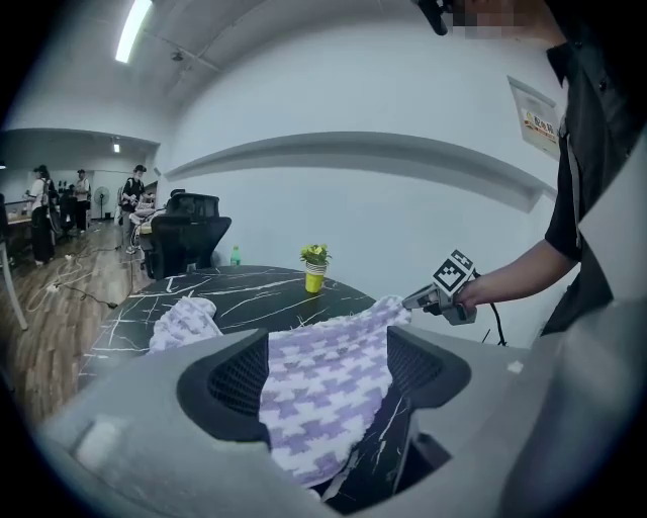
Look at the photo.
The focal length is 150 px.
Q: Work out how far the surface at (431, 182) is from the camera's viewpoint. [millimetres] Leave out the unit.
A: 707
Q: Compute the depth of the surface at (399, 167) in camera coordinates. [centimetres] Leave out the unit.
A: 75.9
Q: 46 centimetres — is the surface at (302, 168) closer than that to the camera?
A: no
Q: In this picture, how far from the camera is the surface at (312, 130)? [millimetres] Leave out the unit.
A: 773
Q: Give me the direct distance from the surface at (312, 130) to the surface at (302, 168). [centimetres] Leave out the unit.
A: 27.1
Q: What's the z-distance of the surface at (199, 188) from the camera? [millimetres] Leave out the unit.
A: 1558
